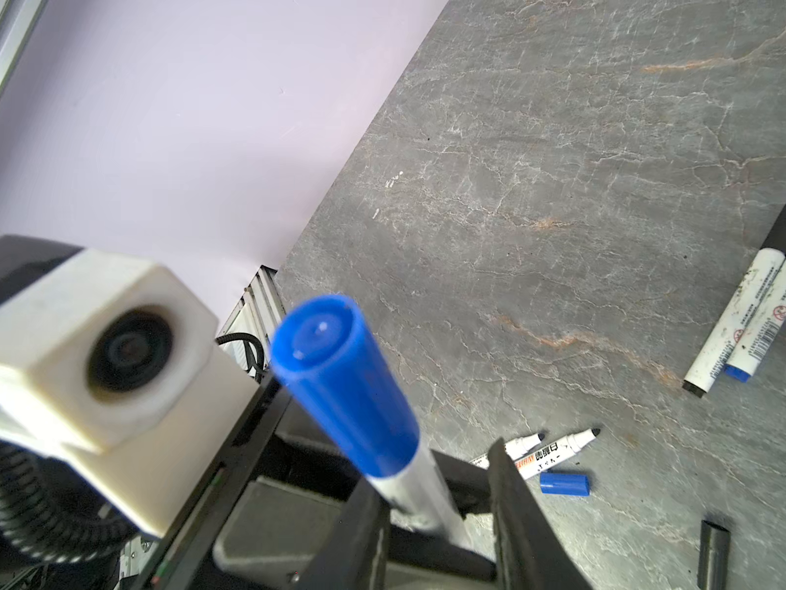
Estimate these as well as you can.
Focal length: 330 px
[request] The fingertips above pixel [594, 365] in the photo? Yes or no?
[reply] No
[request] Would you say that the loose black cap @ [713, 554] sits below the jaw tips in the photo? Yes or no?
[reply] Yes
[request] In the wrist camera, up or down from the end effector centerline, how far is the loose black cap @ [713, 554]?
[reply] 132 mm down
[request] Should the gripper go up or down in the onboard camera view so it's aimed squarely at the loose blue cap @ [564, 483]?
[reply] Down
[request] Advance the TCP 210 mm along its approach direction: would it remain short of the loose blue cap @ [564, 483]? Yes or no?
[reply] No
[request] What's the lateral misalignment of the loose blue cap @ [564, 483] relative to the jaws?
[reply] 95 mm right
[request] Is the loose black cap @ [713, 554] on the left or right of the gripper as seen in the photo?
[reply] Right
